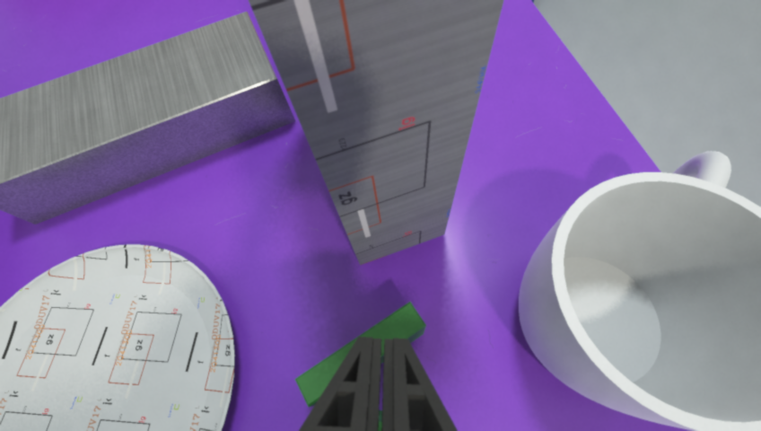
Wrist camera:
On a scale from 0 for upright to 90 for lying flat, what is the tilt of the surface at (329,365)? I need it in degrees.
89
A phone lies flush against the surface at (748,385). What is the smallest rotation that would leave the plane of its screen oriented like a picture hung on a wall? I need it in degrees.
3
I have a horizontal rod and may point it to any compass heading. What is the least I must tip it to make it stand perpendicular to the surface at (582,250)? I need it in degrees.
15
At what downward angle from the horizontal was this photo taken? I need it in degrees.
65
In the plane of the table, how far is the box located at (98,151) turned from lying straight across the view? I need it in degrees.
24
